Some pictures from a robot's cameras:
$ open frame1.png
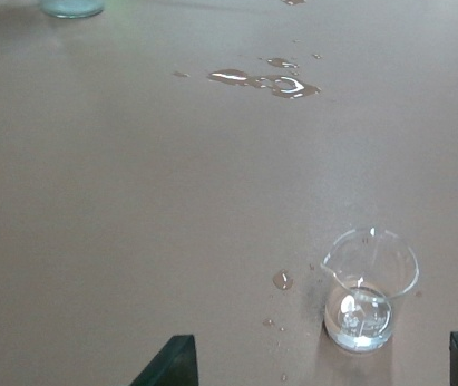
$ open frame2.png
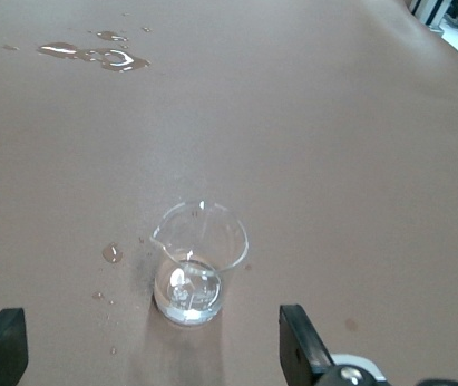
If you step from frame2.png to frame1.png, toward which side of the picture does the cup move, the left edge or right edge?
right edge

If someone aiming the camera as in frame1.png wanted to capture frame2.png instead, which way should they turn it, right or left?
right

